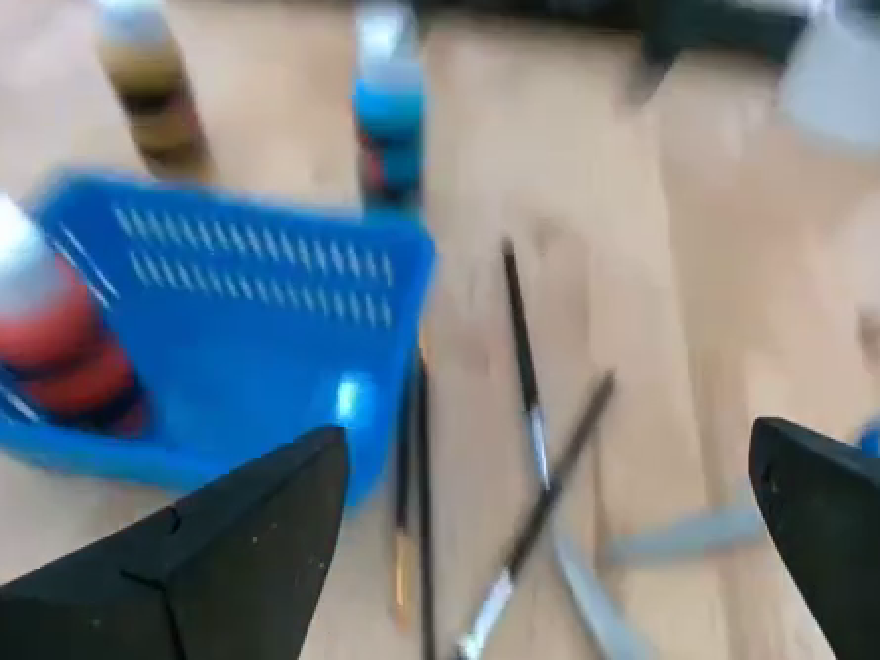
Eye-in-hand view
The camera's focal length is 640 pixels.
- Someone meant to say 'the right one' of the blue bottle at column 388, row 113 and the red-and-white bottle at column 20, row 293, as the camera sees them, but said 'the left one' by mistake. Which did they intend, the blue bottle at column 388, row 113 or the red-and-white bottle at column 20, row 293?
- The blue bottle.
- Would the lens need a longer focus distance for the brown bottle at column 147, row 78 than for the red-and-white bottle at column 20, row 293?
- Yes.
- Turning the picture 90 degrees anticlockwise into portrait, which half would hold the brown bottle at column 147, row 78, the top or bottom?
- Bottom.
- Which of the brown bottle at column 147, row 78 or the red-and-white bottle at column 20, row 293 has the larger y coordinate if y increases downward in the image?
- The red-and-white bottle.
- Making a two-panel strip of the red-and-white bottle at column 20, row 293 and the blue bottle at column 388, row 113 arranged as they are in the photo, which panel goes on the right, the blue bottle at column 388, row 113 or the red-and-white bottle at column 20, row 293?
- The blue bottle.
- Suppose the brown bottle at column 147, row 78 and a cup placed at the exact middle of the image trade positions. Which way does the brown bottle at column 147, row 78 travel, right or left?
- Right.
